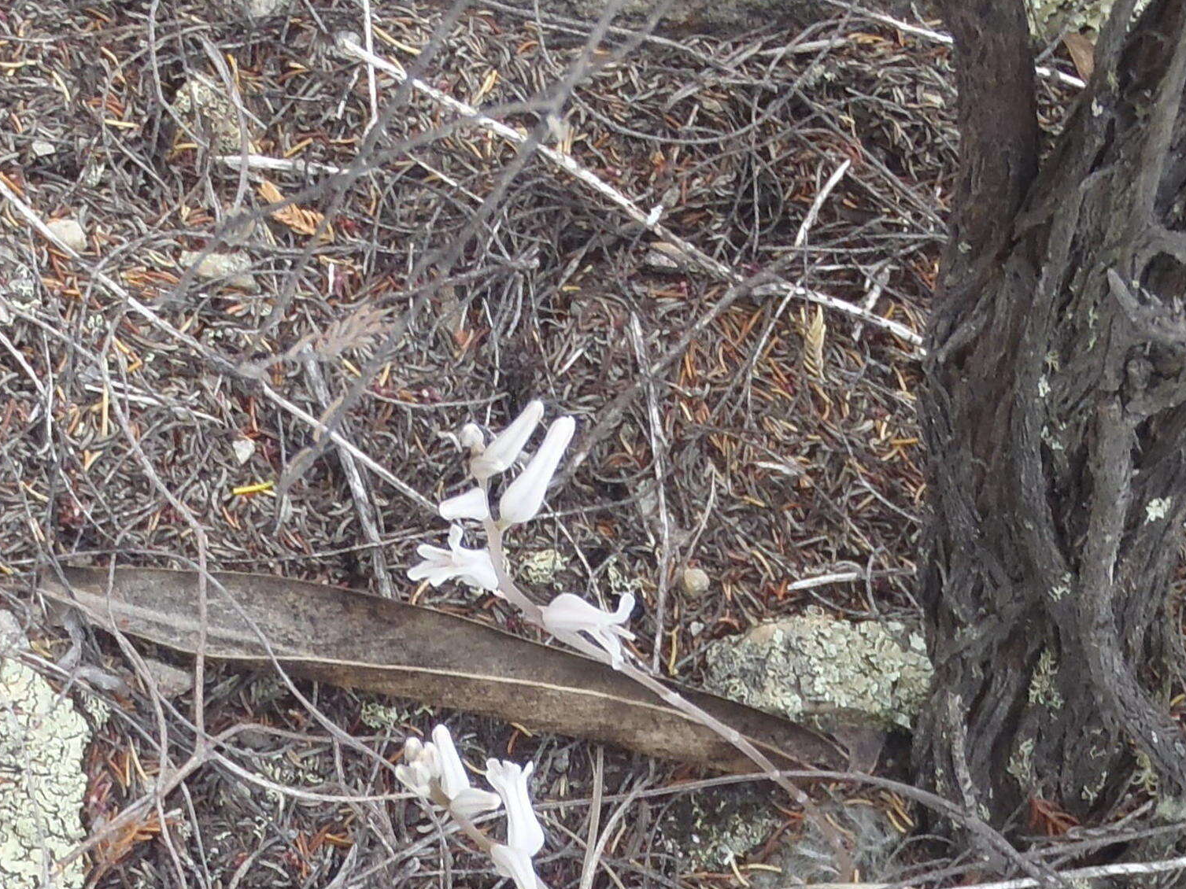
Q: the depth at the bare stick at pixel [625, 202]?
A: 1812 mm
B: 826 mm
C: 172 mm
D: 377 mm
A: D: 377 mm
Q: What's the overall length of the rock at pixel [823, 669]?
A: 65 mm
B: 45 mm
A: B: 45 mm
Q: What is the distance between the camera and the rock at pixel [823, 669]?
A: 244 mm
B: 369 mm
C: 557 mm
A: B: 369 mm
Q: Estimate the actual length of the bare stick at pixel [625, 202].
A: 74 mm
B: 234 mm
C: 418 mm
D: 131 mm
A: D: 131 mm
